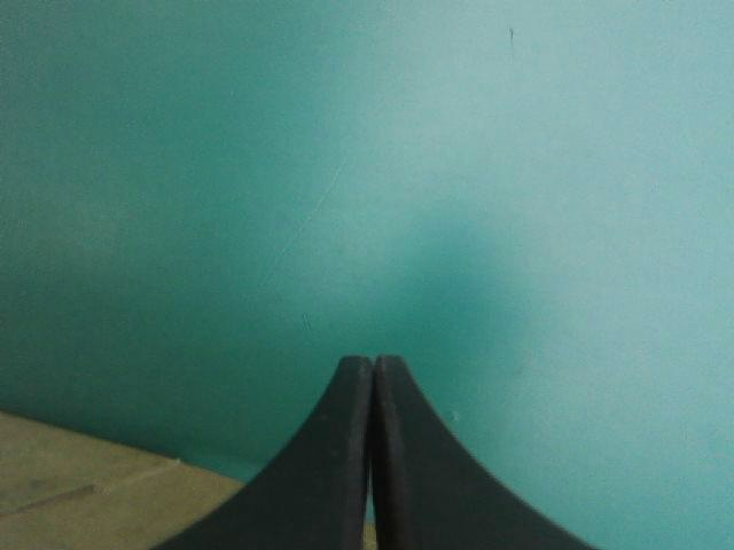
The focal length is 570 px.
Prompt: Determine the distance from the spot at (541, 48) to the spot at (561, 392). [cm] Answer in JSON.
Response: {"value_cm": 14.3}

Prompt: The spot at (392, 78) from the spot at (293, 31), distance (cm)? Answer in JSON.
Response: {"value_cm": 5.1}

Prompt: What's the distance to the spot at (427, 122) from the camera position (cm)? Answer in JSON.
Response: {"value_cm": 24.6}

